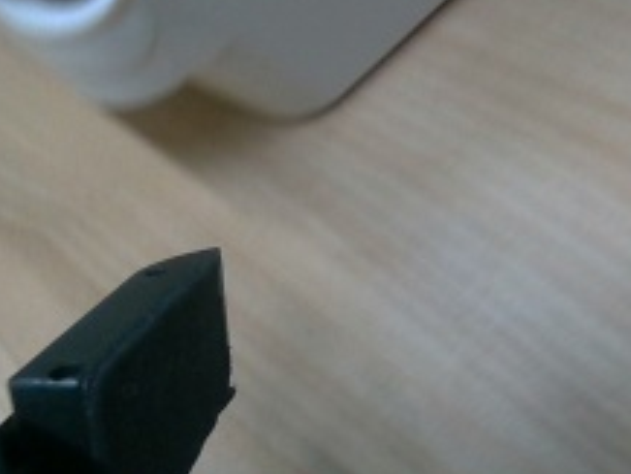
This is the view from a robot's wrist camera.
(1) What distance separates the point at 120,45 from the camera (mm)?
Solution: Roughly 112mm.
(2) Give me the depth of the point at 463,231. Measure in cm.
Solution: Roughly 14.1cm.
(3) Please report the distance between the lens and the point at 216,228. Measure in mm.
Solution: Roughly 154mm.
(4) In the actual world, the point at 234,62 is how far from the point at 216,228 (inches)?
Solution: Roughly 1.5in.
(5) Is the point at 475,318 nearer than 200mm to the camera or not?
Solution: Yep.
